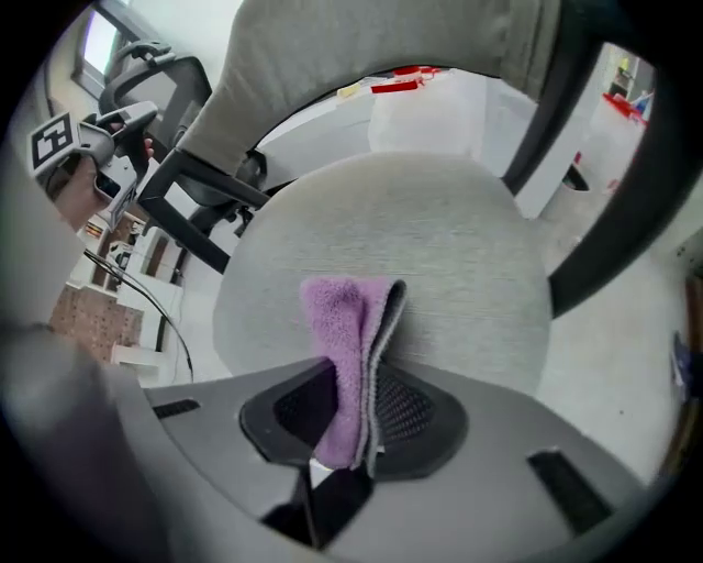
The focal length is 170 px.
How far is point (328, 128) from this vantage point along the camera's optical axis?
62.5 centimetres

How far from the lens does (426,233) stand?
0.458 ft

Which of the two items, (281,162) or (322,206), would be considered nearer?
(322,206)

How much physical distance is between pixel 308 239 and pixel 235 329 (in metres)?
0.153

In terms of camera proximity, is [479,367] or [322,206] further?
[322,206]

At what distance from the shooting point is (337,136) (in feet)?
2.181

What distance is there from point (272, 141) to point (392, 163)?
2.970 ft

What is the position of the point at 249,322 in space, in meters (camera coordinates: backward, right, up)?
(-0.177, -0.128, -0.057)

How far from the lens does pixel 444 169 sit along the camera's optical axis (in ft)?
0.535

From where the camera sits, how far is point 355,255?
0.158 m

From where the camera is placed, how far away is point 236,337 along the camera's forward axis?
0.179 meters

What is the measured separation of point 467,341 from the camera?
9.6 cm

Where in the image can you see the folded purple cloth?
(349, 330)

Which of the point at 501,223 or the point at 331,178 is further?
the point at 331,178

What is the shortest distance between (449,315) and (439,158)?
0.196 meters

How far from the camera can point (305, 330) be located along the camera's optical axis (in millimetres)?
145

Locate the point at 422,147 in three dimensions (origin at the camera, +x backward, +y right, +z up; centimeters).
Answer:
(-34.1, 17.0, 32.5)

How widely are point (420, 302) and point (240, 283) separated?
0.240 m
